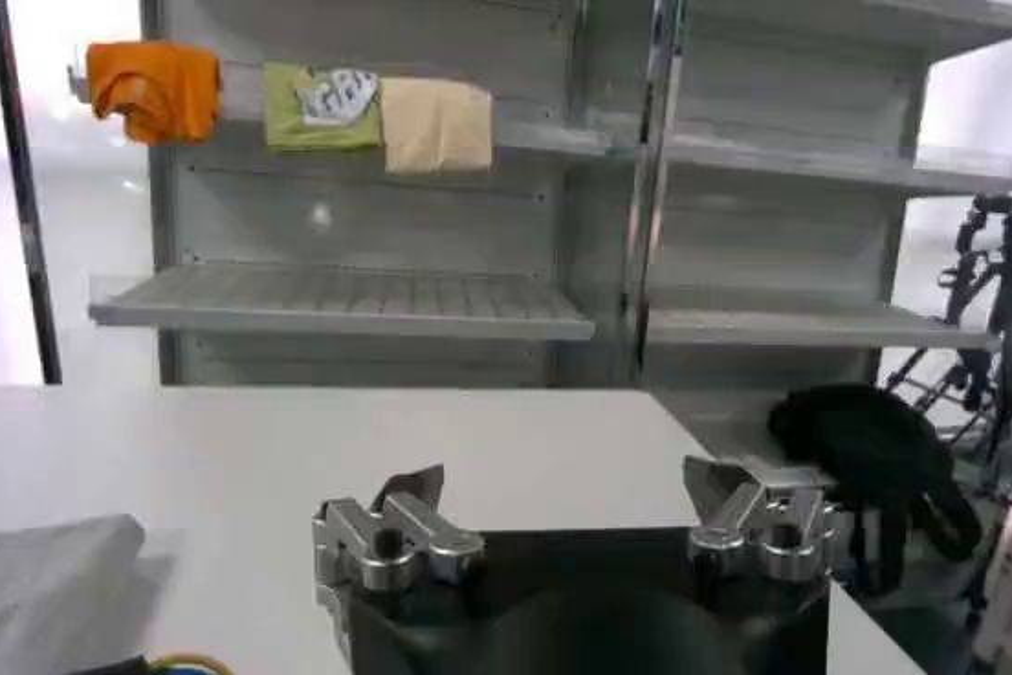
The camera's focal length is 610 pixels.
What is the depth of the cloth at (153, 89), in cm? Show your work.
True size ~ 15.4 cm
Opposite edges: (153, 43), (153, 143)
Size in the image = 143 - 43 = 100 px
Distance = focal length * true size / size in the image = 610 * 15.4 / 100 = 93.9 cm
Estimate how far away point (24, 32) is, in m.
1.295
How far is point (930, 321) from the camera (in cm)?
157.4
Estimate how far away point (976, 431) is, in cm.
173.5
